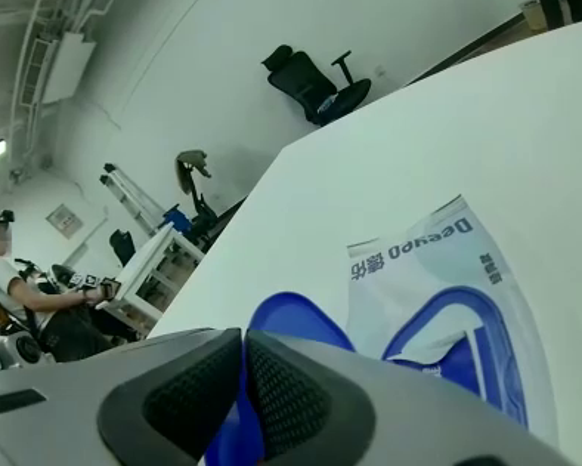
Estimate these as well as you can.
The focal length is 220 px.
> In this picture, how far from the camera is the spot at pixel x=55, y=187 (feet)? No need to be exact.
8ft
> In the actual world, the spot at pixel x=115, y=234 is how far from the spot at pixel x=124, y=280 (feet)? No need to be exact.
5ft
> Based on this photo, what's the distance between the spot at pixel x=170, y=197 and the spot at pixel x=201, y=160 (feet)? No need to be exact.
4ft
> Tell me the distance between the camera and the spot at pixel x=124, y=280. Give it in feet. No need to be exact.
3ft
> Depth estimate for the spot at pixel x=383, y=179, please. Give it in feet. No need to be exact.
1ft
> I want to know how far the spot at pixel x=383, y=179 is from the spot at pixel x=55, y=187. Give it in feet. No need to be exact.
15ft
